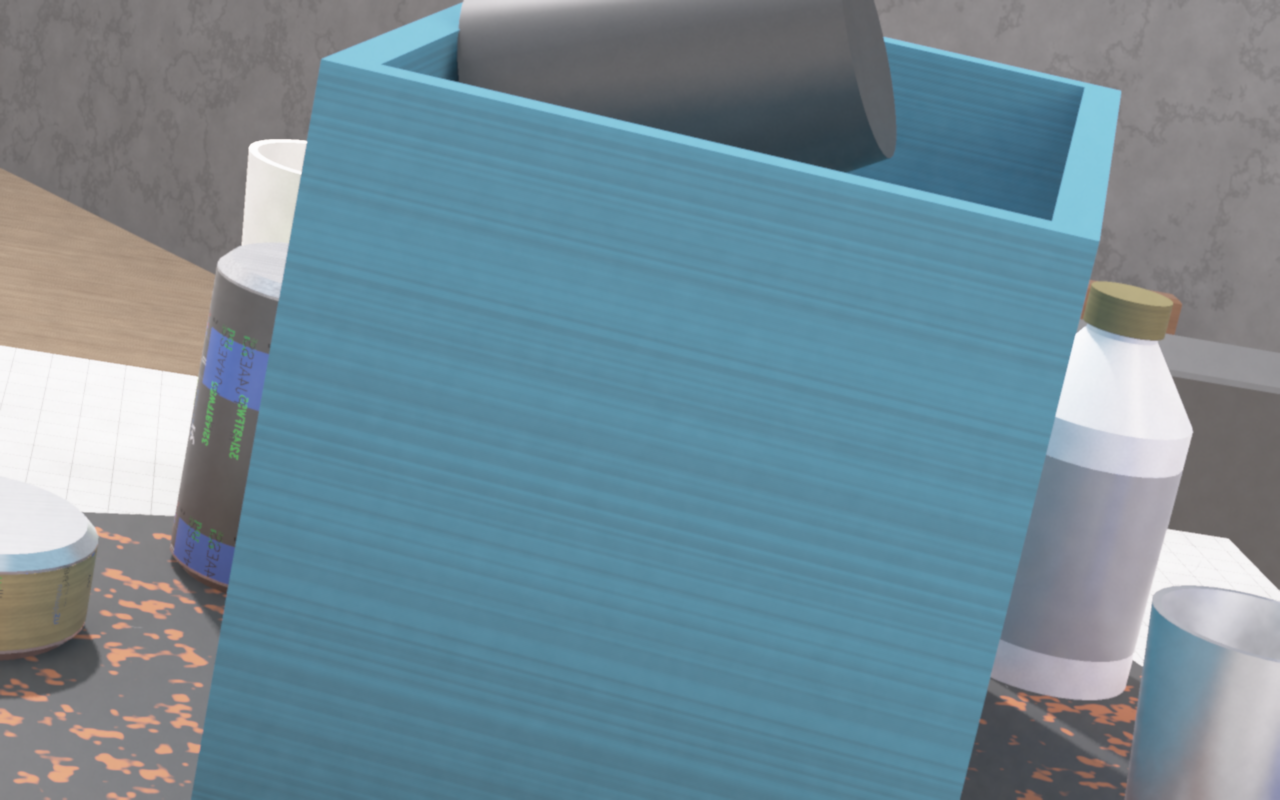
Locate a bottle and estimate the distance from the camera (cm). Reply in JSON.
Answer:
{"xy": [1098, 505], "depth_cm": 104.2}

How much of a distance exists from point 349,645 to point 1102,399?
36.5 centimetres

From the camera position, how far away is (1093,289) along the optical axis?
1053mm

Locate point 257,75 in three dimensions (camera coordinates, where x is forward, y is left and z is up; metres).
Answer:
(4.674, 0.611, 0.518)

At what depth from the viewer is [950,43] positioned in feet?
12.117

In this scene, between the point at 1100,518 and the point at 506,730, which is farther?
the point at 1100,518

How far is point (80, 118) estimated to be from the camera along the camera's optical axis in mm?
5019

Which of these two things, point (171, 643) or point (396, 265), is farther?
point (171, 643)

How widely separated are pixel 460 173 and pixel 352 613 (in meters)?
0.122

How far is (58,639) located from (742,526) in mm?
263

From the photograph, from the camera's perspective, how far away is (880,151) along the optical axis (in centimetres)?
82.7

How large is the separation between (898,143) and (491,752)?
1.059 ft

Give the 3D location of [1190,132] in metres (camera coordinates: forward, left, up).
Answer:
(3.450, -0.649, 0.315)

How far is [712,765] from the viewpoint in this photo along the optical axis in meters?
0.763

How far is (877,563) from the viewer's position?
0.743 meters

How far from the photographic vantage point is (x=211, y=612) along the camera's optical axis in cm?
97.1

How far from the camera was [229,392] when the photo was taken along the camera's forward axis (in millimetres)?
974

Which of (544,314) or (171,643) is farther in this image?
(171,643)
